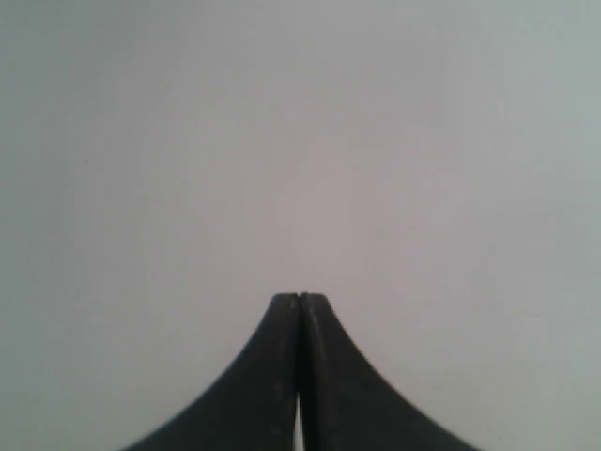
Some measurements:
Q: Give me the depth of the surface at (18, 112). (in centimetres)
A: 59.7 cm
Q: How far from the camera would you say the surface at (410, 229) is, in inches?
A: 24.1 in
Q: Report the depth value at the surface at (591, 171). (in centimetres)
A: 59.3 cm
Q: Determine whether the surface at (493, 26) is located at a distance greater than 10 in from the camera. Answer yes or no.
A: Yes
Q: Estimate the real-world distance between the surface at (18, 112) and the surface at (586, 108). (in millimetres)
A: 716 mm
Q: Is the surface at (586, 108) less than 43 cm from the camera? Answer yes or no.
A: No
